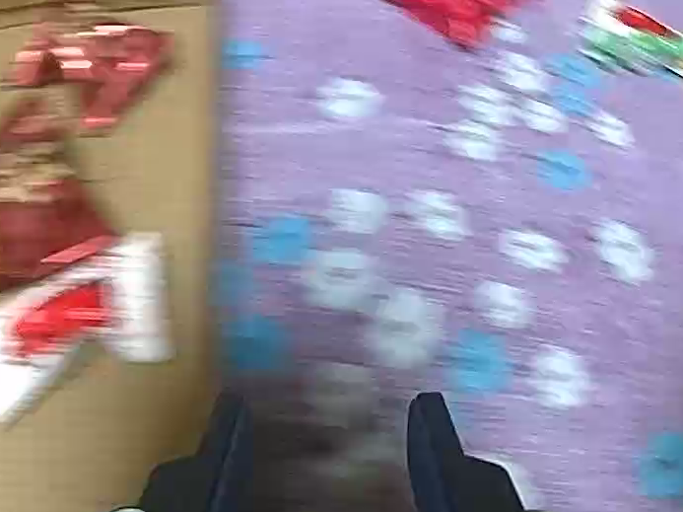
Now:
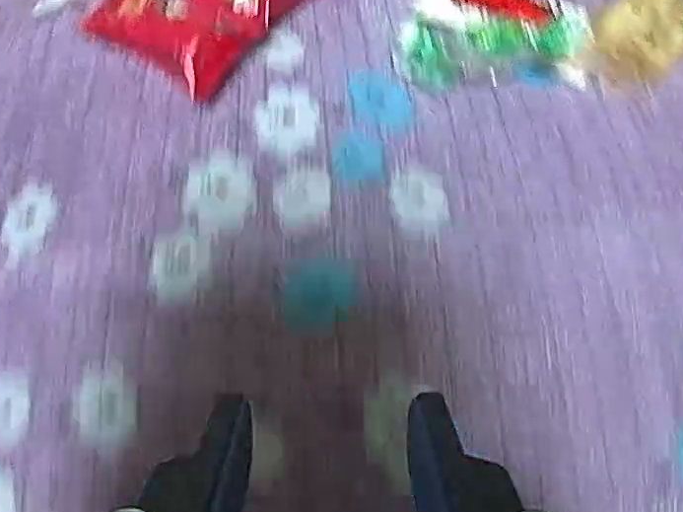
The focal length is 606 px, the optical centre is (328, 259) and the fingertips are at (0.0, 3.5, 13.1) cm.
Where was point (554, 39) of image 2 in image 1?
[679, 52]
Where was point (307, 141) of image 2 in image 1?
[536, 86]
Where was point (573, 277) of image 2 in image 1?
out of view
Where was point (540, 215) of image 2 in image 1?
[682, 150]
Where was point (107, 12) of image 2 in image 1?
out of view
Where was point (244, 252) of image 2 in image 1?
[512, 140]
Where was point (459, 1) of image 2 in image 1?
[618, 20]
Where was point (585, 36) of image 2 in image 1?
out of view
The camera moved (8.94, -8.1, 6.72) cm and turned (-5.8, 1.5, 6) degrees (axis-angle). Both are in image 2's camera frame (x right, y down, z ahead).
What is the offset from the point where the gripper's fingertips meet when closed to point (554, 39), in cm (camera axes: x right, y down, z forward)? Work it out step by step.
Same point in image 1: (679, 52)
Lens distortion: too large to triangulate
Depth ≈ 20.8 cm
Right of the camera ≈ 8.6 cm
Down from the camera ≈ -8.3 cm
Offset = (right, down, depth) − fingertips = (8.6, -8.3, 20.8) − (0.0, 3.5, 13.1) = (8.6, -11.8, 7.7) cm
Would closing now pinch that exact spot? no
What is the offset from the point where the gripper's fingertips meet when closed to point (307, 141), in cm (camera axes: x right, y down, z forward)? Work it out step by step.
Same point in image 1: (536, 86)
Lens distortion: too large to triangulate
Depth ≈ 19.5 cm
Right of the camera = (x − centre x) × depth / focal length = (307 − 328) × 19.5 / 606 = -0.7 cm
Down from the camera = (y − centre y) × depth / focal length = (141 − 259) × 19.5 / 606 = -3.8 cm
Offset = (right, down, depth) − fingertips = (-0.7, -3.8, 19.5) − (0.0, 3.5, 13.1) = (-0.7, -7.3, 6.4) cm
Would closing now pinch that exact spot? no
